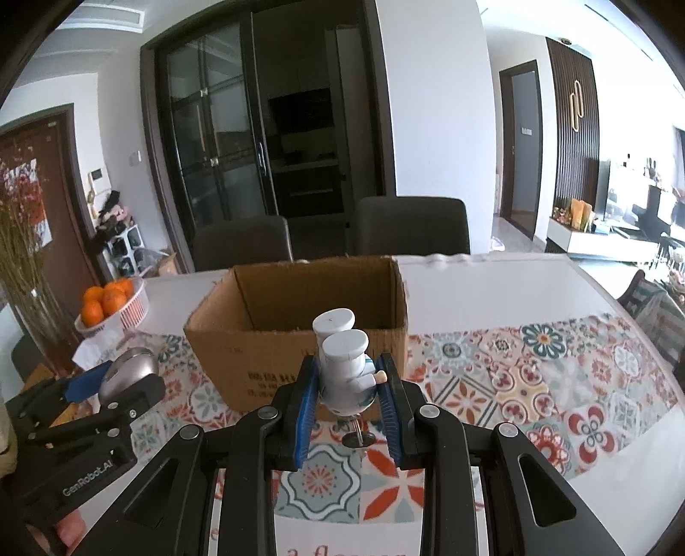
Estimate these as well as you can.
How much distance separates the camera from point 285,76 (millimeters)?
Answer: 2372 millimeters.
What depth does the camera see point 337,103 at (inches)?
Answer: 51.5 inches.
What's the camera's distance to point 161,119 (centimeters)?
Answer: 117.9 centimeters.
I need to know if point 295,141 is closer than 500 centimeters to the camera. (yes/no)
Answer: Yes.
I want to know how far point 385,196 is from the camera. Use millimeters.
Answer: 810 millimeters.
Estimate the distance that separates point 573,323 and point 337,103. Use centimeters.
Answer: 162.3 centimeters.
